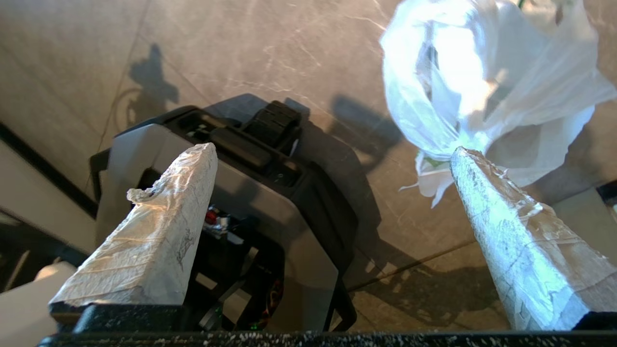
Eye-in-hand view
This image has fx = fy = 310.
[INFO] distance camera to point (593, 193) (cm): 50.9
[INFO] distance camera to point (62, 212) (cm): 107.1
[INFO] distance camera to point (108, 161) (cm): 57.6
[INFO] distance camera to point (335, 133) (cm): 65.6
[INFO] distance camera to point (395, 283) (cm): 80.9
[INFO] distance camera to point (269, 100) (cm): 67.7
